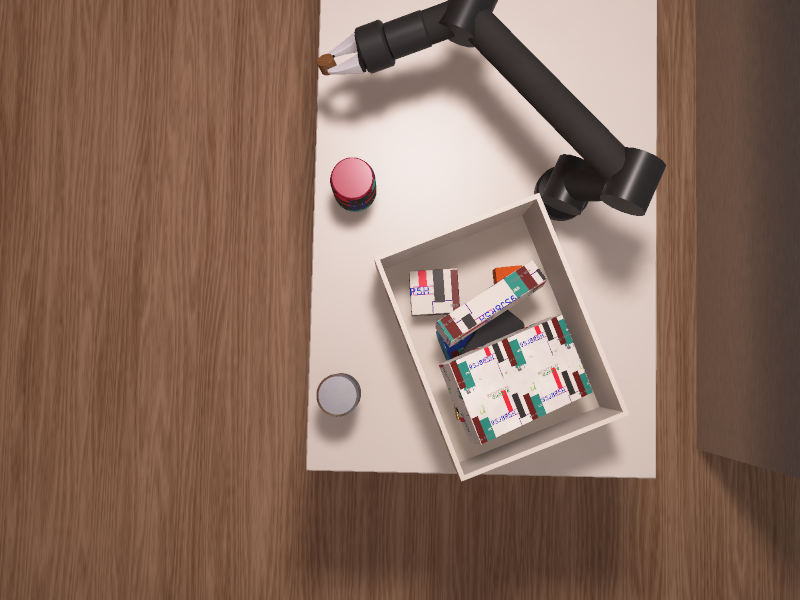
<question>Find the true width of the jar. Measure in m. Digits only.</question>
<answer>0.08</answer>
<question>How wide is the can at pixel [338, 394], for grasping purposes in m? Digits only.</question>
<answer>0.08</answer>
